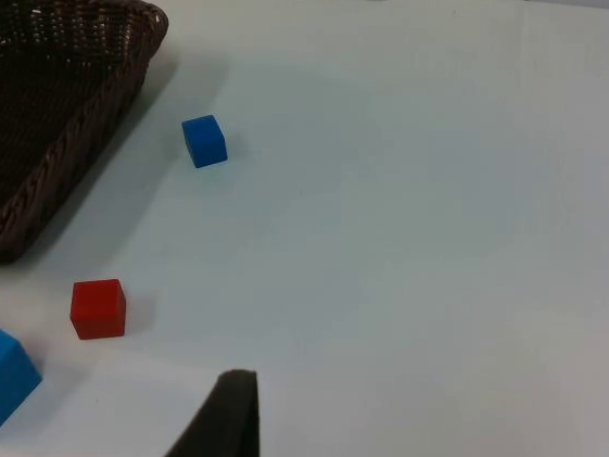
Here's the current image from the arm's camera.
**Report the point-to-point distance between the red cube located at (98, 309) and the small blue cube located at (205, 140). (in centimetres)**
about 17.3 centimeters

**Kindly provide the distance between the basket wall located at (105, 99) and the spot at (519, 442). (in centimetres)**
about 39.0 centimeters

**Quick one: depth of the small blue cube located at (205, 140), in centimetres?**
about 53.4 centimeters

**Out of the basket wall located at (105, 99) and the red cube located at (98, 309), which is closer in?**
the red cube

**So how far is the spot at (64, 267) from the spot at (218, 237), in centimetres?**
about 11.4 centimeters

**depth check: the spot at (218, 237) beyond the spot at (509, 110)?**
no

